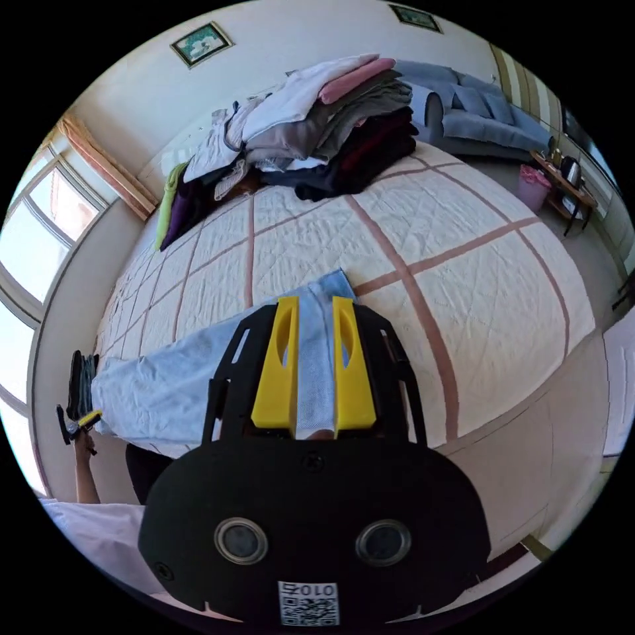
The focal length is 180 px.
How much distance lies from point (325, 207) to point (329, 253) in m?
0.126

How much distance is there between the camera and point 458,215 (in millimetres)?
192

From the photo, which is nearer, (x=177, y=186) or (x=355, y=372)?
(x=355, y=372)

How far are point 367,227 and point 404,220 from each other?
0.055m

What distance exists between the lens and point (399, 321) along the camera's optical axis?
17.7 centimetres

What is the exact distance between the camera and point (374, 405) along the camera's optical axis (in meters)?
0.066

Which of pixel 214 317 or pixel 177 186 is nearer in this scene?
pixel 214 317

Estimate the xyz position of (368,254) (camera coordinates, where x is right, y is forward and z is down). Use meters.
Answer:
(0.064, 0.220, -0.089)

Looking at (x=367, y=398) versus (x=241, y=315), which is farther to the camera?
(x=241, y=315)

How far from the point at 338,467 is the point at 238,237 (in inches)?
16.80

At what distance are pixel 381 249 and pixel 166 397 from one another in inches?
16.42

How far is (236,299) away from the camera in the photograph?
0.895ft

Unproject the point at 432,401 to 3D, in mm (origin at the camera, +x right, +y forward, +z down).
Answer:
(107, 147, 72)

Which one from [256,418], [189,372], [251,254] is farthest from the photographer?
[251,254]

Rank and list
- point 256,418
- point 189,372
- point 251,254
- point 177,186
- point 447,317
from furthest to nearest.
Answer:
point 177,186 > point 251,254 > point 189,372 > point 447,317 > point 256,418

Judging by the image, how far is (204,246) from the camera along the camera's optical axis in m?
0.402

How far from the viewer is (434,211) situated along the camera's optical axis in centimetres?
20.8

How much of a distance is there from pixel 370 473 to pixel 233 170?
2.070ft

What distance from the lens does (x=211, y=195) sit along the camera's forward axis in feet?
1.455

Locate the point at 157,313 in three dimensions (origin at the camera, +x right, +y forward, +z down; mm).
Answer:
(-411, 370, -30)

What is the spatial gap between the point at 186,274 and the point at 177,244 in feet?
0.861

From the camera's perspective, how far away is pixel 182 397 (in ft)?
0.774

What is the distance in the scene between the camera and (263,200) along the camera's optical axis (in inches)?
15.49
